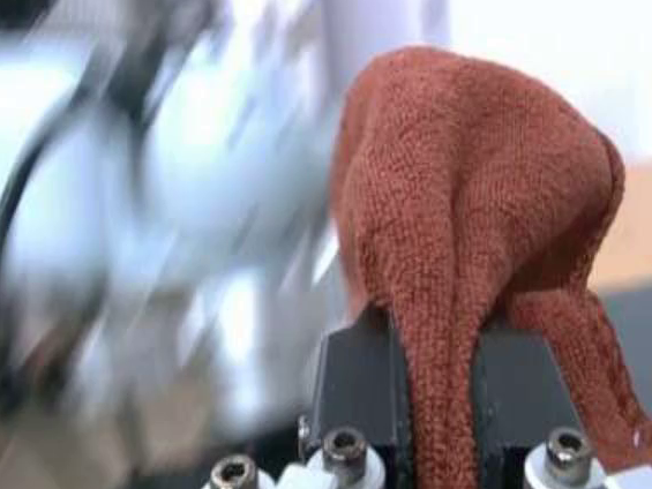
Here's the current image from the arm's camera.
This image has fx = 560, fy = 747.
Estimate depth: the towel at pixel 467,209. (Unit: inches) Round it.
5 in
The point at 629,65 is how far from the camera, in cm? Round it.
107 cm
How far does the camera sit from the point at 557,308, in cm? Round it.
14 cm
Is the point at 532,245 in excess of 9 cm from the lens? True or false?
true
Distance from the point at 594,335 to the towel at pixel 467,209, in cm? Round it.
4 cm
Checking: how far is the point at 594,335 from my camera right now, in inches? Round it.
6 in
